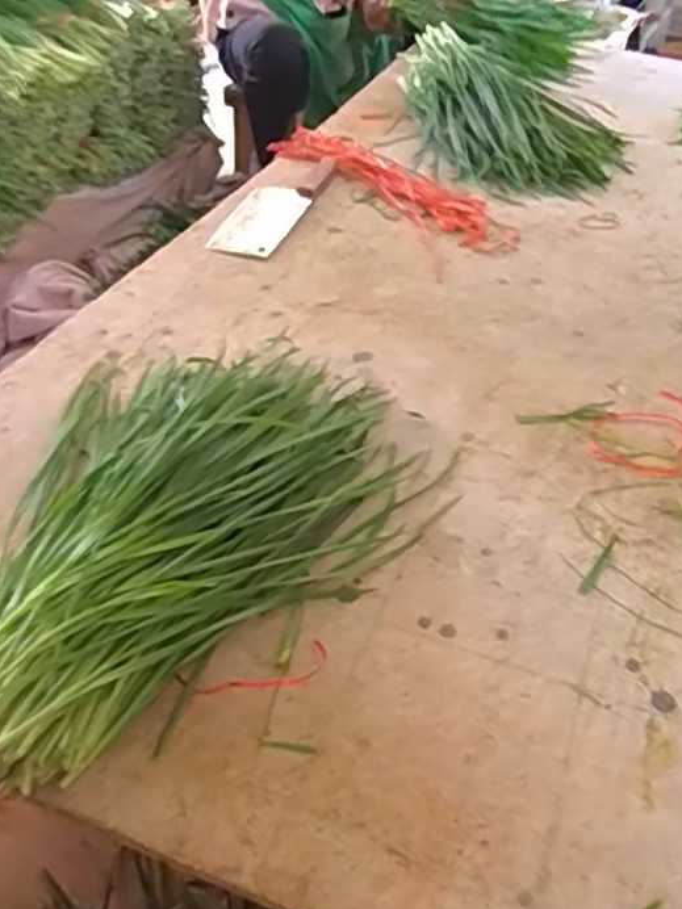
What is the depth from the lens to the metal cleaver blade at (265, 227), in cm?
106.6
